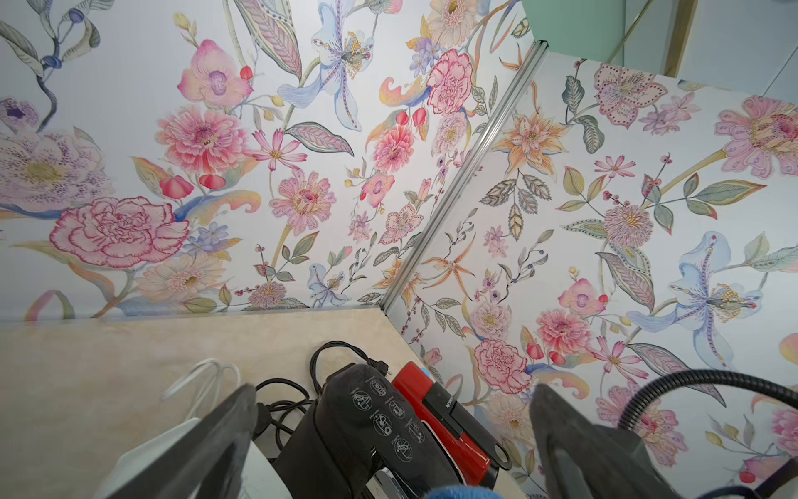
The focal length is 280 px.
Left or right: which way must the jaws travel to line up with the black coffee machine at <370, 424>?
Left.
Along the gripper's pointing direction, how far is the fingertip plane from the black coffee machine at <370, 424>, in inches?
4.8in.
